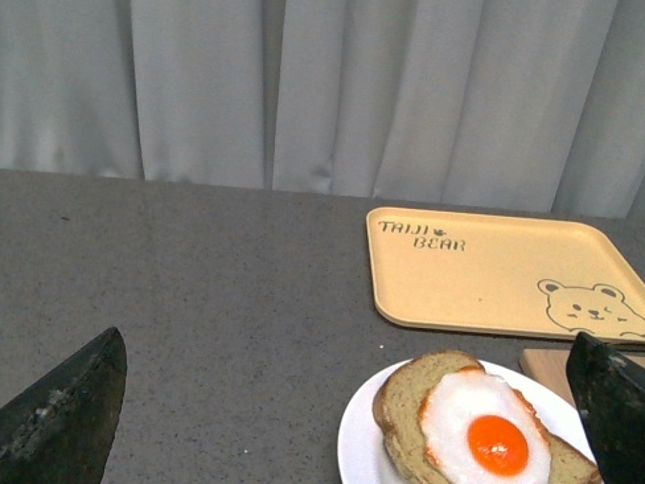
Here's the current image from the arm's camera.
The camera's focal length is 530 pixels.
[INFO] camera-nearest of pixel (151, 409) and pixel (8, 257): Pixel (151, 409)
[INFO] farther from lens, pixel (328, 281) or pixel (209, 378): Pixel (328, 281)
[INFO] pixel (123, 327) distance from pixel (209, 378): 11 cm
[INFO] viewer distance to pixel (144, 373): 45 cm
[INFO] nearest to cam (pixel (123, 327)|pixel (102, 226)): Pixel (123, 327)
